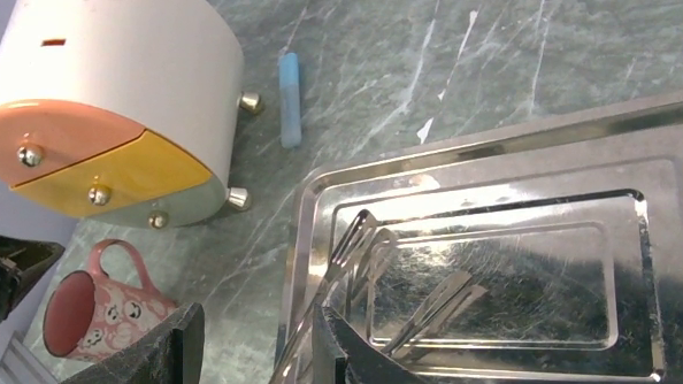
Robot, is the tray at (584, 206) under 0.13 m from your finger tips? -> nope
Robot, is the pink mug at (104, 312) under 0.3 m from your finger tips? -> nope
